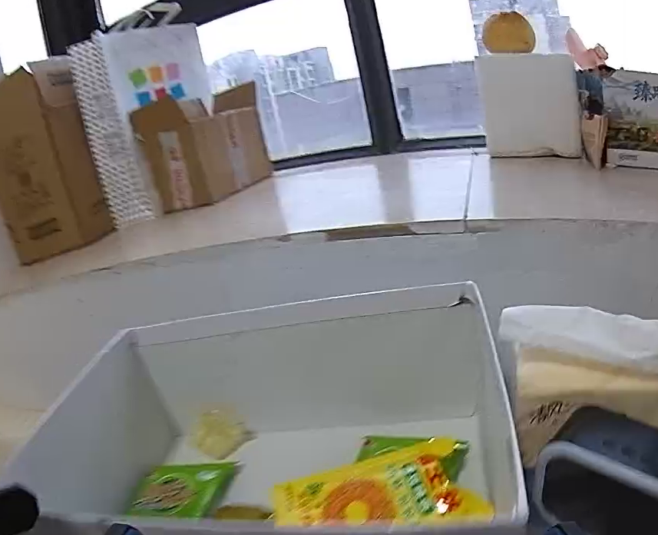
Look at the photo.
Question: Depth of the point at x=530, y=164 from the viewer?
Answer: Roughly 0.673 meters.

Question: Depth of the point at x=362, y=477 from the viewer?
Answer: Roughly 0.272 meters.

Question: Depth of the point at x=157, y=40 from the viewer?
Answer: Roughly 0.868 meters.

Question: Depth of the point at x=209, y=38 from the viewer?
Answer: Roughly 1.013 meters.

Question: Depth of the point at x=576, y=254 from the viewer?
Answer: Roughly 0.406 meters.

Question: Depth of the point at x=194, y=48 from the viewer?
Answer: Roughly 0.969 meters.

